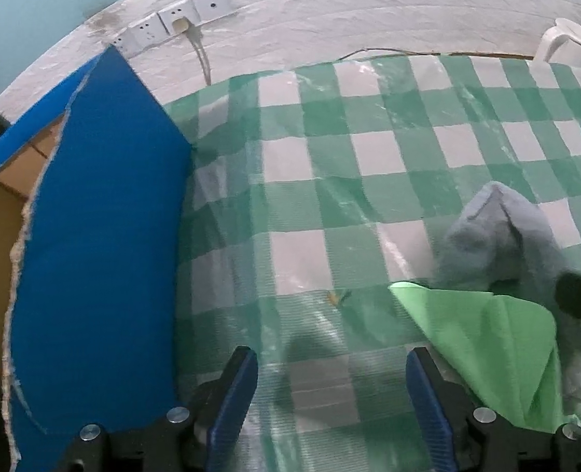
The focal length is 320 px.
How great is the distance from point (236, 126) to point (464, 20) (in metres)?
0.75

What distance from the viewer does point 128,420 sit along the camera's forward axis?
11.7 cm

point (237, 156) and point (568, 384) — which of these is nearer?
point (568, 384)

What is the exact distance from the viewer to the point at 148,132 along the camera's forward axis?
0.18m

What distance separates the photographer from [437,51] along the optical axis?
68.7 centimetres

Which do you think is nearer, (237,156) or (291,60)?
(237,156)

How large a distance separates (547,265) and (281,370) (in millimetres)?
162

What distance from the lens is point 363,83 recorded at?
0.22 metres

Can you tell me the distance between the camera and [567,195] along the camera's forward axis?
0.543 ft

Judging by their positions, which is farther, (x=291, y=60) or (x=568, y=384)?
(x=291, y=60)

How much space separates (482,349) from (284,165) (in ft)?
0.52

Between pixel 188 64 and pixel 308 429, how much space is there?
2.777 ft

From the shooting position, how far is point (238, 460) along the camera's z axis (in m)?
0.13

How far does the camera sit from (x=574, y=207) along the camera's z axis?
0.16 metres

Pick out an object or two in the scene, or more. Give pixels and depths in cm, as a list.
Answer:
- blue cardboard box [98, 252]: 12.8 cm
- checked tablecloth [383, 163]: 19.6 cm

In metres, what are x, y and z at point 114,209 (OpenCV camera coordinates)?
(-0.089, -0.015, 0.144)

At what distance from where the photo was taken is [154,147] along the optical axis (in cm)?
18.9

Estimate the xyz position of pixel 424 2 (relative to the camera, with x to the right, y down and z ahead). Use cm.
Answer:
(28.8, -56.9, 56.0)
